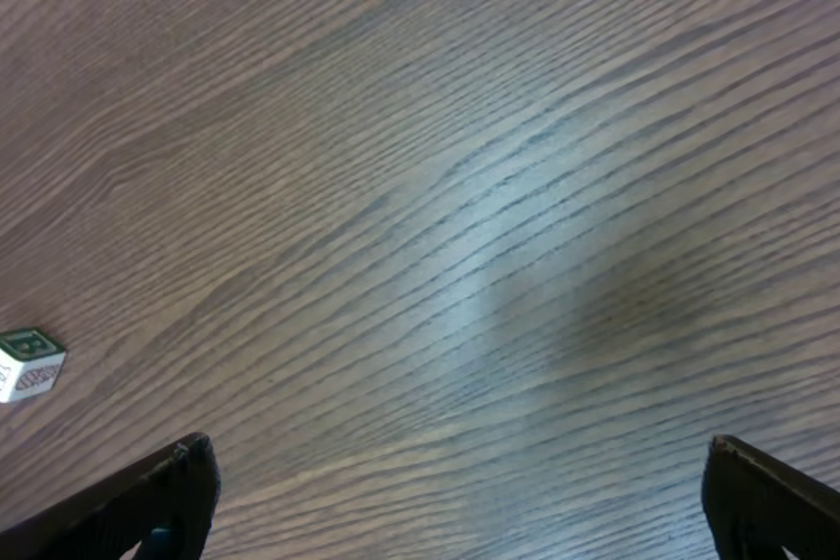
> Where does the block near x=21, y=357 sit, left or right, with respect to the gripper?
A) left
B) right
A
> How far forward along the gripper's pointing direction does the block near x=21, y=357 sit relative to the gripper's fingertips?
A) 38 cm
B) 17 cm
B
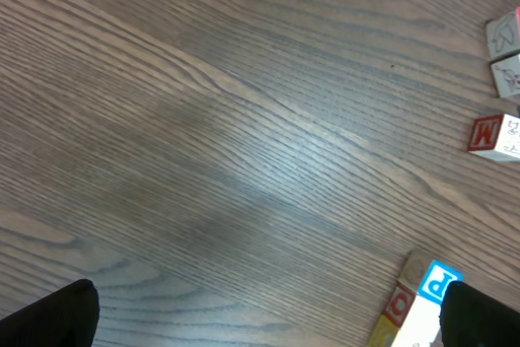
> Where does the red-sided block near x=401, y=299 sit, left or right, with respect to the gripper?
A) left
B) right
B
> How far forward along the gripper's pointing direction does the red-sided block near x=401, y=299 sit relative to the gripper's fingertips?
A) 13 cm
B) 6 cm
A
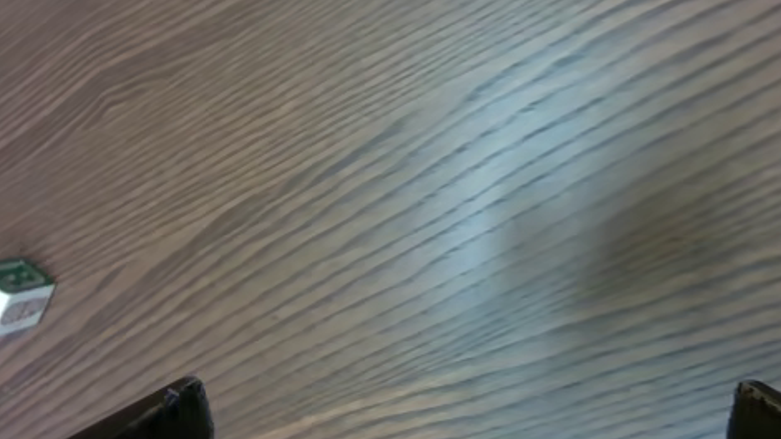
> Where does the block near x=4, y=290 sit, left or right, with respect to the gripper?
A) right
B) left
B
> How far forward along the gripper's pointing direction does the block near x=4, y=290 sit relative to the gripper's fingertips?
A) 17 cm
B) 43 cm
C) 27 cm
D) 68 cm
A
